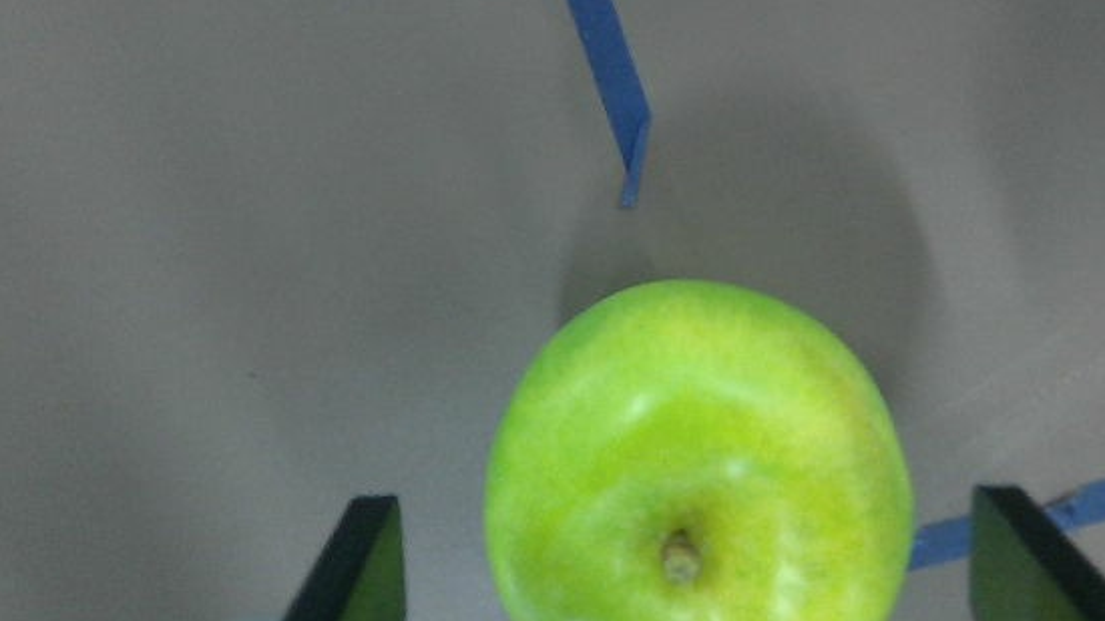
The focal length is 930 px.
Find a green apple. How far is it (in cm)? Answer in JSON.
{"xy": [698, 481], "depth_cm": 16.2}
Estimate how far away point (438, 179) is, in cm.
22.5
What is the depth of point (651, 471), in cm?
16.6
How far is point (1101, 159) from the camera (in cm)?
20.3
